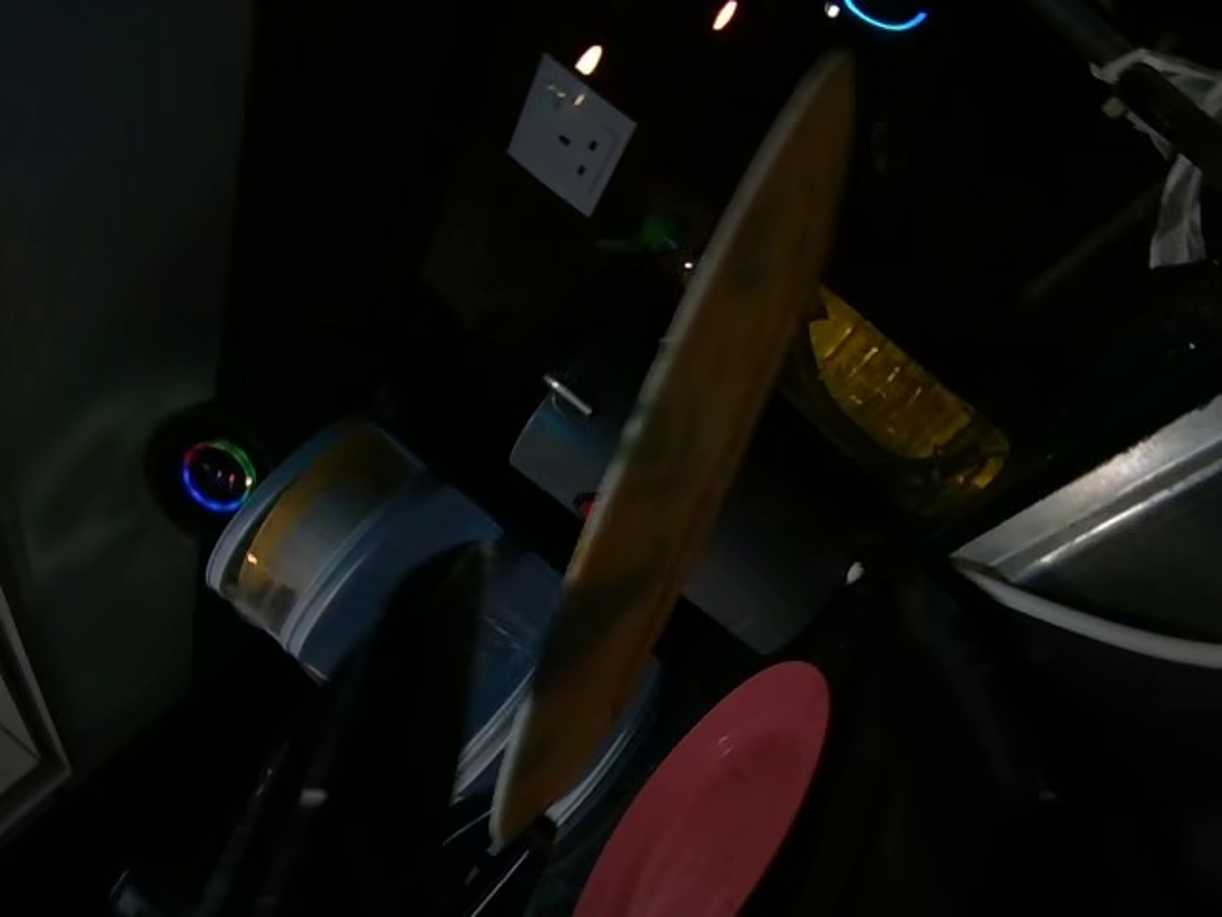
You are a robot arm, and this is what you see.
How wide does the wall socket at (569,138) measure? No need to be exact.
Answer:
Best guess: 79 mm.
